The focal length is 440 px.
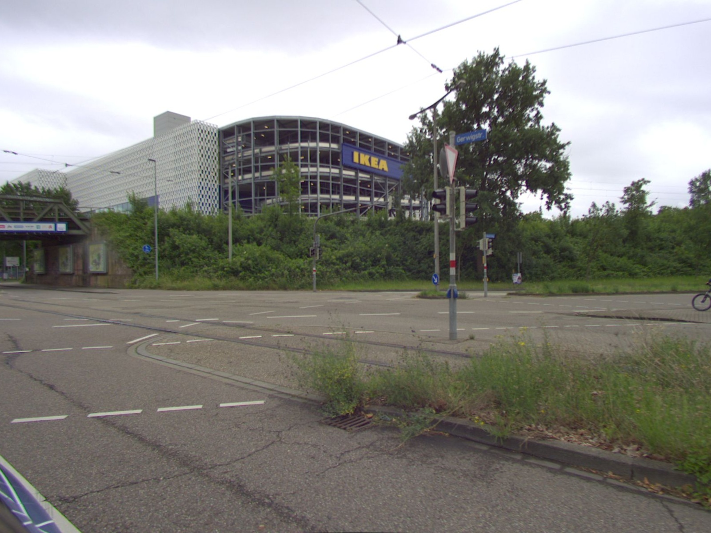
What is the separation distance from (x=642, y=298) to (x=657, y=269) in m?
31.2

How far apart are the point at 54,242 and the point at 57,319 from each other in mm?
45160

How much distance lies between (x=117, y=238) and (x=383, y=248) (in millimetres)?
23821

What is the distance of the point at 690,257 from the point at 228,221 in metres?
51.0

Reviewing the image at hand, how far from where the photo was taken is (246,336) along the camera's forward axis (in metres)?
10.1

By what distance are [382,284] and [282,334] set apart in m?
27.3

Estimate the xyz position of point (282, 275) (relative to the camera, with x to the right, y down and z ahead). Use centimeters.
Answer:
(-585, 70, 3556)

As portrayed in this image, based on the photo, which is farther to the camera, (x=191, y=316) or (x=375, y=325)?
(x=191, y=316)

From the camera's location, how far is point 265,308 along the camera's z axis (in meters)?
18.1

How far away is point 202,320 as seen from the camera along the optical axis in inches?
544

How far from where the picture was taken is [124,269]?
3772cm

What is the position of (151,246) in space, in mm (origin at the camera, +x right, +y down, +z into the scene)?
(-18517, -1787, 40389)

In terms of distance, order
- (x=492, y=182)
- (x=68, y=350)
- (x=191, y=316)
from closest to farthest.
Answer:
(x=68, y=350) < (x=191, y=316) < (x=492, y=182)

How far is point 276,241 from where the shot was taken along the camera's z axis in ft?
134

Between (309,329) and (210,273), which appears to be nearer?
(309,329)

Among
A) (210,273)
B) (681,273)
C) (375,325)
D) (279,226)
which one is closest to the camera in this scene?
(375,325)

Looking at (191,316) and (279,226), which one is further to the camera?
(279,226)

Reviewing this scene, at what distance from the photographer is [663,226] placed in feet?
191

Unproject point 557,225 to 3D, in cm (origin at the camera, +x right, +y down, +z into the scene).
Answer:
(2444, -482, 5359)

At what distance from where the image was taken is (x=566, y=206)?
42.9m

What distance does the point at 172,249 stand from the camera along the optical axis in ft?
127

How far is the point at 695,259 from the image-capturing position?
167 ft

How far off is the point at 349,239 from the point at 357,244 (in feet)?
4.74
